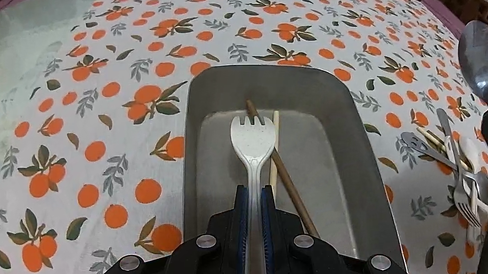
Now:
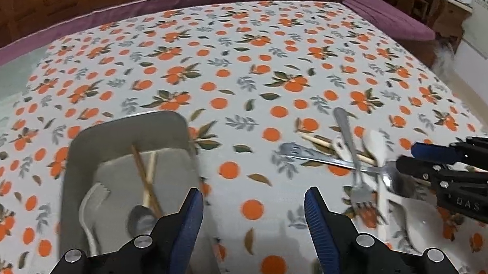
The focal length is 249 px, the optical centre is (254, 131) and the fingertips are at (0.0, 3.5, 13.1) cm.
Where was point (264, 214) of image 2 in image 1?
[394, 200]
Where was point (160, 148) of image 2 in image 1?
[286, 110]
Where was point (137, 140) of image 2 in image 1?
[259, 94]
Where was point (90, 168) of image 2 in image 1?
[198, 117]
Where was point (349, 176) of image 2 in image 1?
[452, 177]
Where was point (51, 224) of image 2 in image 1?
[128, 184]
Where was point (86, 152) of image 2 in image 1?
[204, 97]
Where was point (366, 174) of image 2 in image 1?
[464, 178]
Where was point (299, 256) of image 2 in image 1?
[418, 246]
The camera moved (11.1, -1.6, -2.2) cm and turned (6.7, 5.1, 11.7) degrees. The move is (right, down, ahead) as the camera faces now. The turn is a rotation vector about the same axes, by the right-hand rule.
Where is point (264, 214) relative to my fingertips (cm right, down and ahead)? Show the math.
In image 1: (394, 200)
Lens distortion: too large to triangulate
Estimated depth: about 21.9 cm
Right of the camera: about 1.0 cm
Down from the camera: about 7.6 cm
Offset = (right, down, depth) - fingertips = (1.0, 7.6, 21.9) - (0.0, 3.5, 13.1) = (1.0, 4.1, 8.8) cm
Would the fingertips close on that exact spot? no
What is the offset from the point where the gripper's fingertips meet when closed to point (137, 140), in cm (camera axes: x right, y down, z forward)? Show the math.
In image 1: (259, 94)
Lens distortion: too large to triangulate
Estimated depth: about 23.9 cm
Right of the camera: about -12.3 cm
Down from the camera: about 0.9 cm
Offset = (right, down, depth) - fingertips = (-12.3, 0.9, 23.9) - (0.0, 3.5, 13.1) = (-12.3, -2.6, 10.8) cm
Would the fingertips close on that exact spot? no
